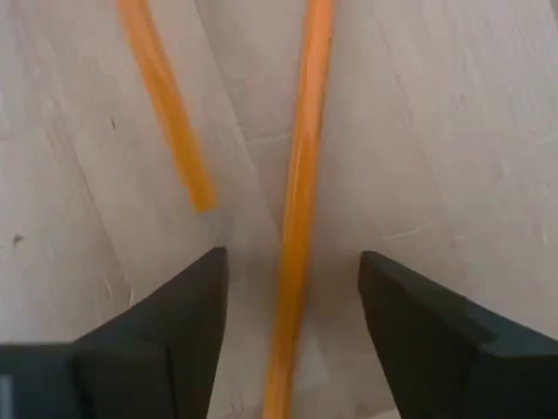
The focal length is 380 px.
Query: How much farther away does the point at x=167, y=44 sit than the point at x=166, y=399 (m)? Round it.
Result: The point at x=167, y=44 is farther by 0.05 meters.
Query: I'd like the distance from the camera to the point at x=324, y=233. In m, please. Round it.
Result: 0.11 meters, roughly.
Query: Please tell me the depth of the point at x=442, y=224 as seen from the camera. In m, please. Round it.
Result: About 0.11 meters.
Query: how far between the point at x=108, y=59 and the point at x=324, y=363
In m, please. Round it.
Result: Approximately 0.11 meters.
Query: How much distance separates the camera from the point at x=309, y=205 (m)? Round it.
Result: Roughly 0.10 meters from the viewpoint.
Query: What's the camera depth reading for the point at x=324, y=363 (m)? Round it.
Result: It's 0.11 meters away.
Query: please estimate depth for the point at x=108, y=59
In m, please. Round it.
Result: The camera is 0.10 meters from the point at x=108, y=59.
